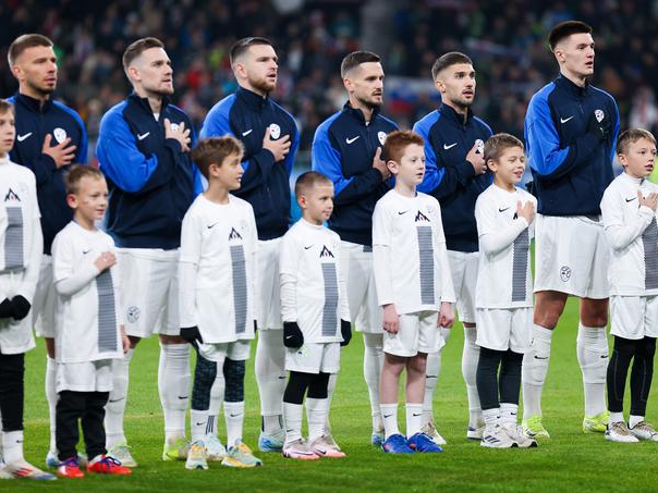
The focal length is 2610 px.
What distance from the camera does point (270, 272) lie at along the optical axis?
1675 centimetres

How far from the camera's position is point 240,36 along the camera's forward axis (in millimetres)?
58006

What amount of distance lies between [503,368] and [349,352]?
10.1 m

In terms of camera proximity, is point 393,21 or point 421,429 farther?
point 393,21

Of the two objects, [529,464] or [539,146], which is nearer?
[529,464]

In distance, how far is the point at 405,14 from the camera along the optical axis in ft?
210

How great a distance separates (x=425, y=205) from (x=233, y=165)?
161cm

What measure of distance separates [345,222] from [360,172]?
1.13 ft

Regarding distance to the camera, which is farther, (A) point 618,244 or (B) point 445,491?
(A) point 618,244

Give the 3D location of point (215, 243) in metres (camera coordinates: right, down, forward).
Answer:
(-0.66, -0.02, 15.17)

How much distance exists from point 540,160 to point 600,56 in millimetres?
42996

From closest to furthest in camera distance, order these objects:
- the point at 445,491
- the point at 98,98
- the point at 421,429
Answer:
the point at 445,491
the point at 421,429
the point at 98,98

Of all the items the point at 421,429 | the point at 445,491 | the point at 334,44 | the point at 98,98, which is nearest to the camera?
the point at 445,491

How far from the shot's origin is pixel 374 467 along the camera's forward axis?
15241 millimetres

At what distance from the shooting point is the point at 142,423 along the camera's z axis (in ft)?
62.5

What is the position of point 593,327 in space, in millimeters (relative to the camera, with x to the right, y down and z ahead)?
(1857, 567, 18323)

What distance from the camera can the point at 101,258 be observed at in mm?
14793

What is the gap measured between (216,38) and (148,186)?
42.8 meters

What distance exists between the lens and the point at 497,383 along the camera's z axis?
1693 centimetres

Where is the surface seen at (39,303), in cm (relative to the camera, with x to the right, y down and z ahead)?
(-171, 34, 1544)

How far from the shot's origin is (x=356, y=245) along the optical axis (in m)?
17.2

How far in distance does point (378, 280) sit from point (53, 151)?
2.22 metres

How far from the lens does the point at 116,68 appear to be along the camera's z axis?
51294mm
